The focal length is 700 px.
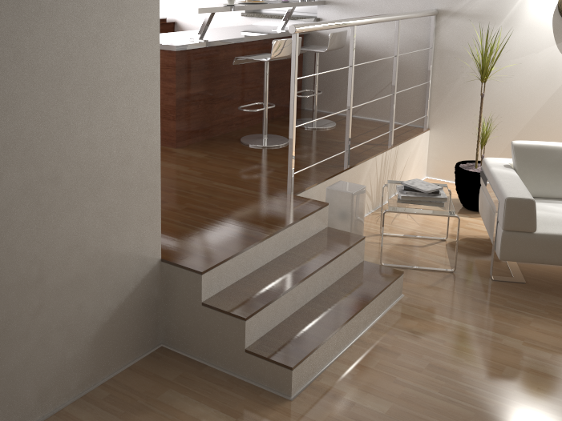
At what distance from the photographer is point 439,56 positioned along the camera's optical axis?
596cm

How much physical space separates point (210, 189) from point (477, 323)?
174cm

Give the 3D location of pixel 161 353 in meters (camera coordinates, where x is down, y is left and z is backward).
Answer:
(0.68, 0.58, -3.50)

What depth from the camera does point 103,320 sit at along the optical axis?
317 cm

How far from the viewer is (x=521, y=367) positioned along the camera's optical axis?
350 centimetres

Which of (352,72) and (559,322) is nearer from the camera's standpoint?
(559,322)

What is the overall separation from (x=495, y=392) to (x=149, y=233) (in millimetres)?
1712

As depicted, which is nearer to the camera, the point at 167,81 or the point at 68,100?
the point at 68,100

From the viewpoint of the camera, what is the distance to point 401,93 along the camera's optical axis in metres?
6.25

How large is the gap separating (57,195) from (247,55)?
9.62 feet

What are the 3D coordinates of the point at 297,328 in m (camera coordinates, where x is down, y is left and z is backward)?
(0.55, -0.07, -3.46)

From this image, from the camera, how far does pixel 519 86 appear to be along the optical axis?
5683 mm

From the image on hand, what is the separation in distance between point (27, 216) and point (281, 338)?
4.30ft

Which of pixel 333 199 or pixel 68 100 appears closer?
pixel 68 100

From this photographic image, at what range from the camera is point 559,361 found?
3566 millimetres

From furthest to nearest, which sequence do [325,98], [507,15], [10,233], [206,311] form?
[325,98] > [507,15] > [206,311] > [10,233]

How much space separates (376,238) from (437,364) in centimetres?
155

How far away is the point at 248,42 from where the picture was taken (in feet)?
19.0

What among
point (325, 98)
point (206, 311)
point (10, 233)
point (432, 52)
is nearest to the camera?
point (10, 233)

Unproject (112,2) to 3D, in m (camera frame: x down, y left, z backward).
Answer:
(-0.85, 0.69, -2.77)

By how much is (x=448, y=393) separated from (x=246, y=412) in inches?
35.7

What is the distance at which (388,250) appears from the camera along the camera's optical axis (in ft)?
15.6

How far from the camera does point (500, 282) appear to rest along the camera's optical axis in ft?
14.3
